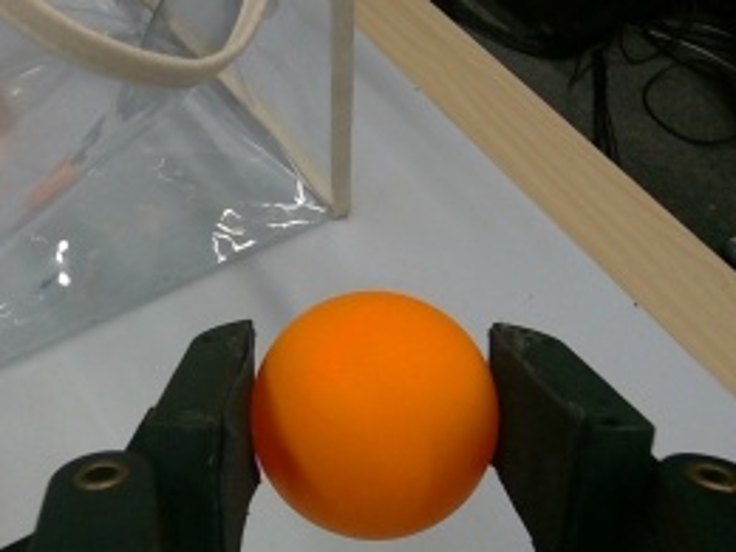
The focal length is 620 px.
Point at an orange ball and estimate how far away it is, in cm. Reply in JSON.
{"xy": [375, 414], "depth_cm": 8.0}
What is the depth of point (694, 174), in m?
1.336
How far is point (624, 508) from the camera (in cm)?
7.2
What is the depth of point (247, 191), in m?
0.352
